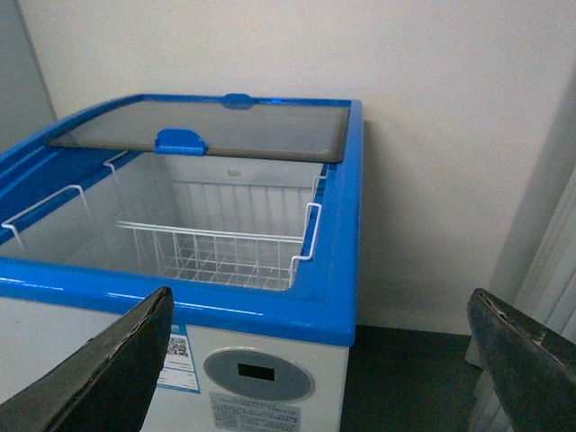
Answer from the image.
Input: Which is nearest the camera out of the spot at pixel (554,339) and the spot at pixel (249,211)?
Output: The spot at pixel (554,339)
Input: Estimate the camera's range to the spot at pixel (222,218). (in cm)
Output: 97 centimetres
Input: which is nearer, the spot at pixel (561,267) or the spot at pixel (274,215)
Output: The spot at pixel (561,267)
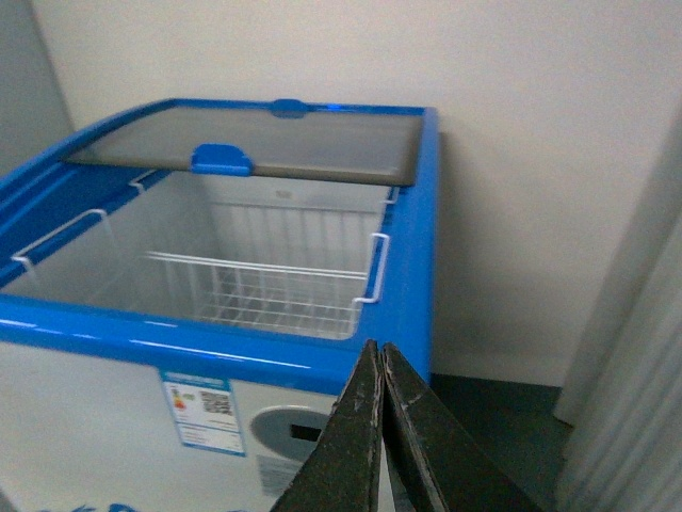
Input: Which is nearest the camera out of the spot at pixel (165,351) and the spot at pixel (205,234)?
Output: The spot at pixel (165,351)
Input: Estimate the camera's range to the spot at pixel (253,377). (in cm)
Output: 33 centimetres
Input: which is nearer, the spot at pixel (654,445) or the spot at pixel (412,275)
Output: The spot at pixel (412,275)
